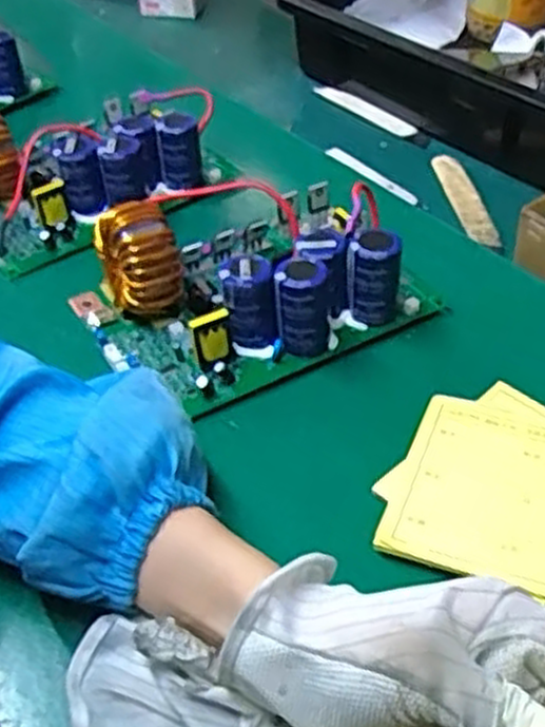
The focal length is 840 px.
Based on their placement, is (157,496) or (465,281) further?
(465,281)

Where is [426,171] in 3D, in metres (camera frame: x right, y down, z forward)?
(0.120, -0.149, 0.647)

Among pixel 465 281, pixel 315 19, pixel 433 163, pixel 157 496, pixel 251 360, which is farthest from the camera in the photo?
pixel 315 19

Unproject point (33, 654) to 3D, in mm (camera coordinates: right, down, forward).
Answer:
(-101, 123, 361)

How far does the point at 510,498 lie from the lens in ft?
1.30

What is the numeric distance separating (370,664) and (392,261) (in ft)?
0.83

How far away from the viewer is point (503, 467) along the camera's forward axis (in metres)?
0.41

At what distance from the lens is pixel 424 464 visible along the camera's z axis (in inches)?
16.27

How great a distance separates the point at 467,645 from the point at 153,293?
0.29 meters

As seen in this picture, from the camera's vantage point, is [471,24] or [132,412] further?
[471,24]

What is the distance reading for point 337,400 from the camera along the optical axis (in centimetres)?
47.0

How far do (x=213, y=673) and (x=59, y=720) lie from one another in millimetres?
74

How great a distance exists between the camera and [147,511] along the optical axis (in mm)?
342

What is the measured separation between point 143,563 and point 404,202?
1.172 ft

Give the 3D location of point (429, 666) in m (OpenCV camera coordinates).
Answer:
(0.049, 0.093, 0.260)

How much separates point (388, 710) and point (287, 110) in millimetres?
581

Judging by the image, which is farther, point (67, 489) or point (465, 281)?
point (465, 281)

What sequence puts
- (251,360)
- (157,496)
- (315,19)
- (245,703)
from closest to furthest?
(245,703) → (157,496) → (251,360) → (315,19)

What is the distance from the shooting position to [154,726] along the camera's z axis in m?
0.32

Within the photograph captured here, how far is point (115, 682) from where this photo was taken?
0.33 m

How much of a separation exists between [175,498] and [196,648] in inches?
2.37

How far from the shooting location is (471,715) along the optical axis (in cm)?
25.6

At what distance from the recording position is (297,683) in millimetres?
289
